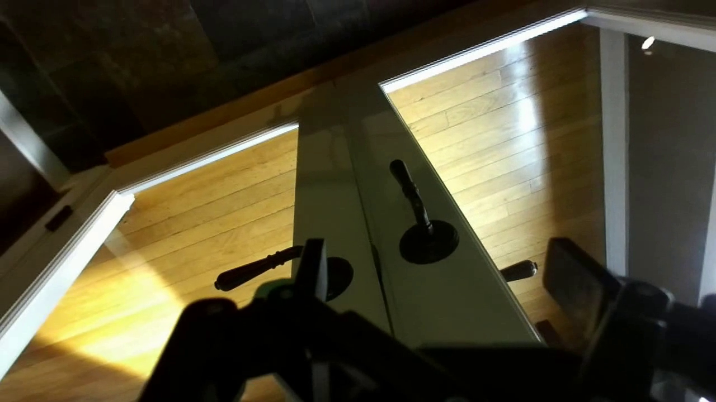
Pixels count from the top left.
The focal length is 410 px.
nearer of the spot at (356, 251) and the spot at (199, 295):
the spot at (356, 251)
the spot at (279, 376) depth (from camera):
0.12m
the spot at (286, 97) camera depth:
1.24m
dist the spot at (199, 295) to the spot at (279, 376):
1.60m
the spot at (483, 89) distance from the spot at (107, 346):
1.76m
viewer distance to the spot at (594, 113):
1.39m
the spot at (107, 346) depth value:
1.68m
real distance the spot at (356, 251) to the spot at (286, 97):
0.86m
